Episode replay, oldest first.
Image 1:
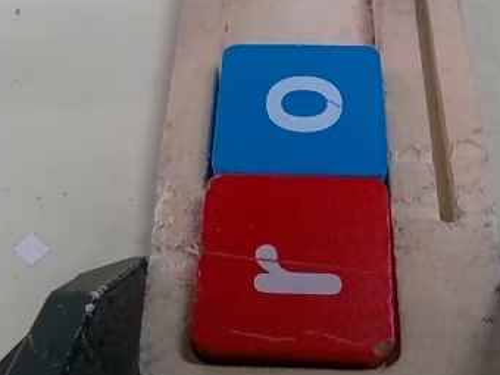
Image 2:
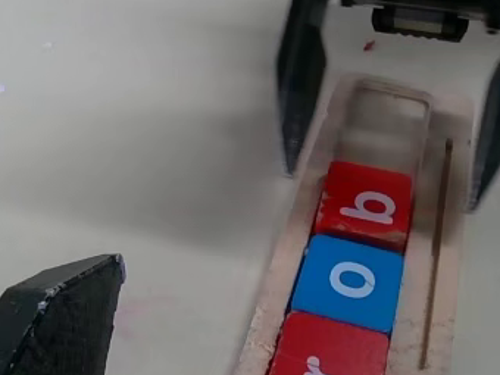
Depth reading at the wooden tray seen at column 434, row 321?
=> 0.174 meters
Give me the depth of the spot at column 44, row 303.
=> 0.073 meters
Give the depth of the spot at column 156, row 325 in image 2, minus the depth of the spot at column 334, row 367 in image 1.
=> 0.093 meters
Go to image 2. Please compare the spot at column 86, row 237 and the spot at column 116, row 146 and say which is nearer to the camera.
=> The spot at column 86, row 237
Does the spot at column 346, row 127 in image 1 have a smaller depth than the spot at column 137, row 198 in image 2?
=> Yes
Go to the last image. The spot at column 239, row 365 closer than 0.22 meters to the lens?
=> Yes
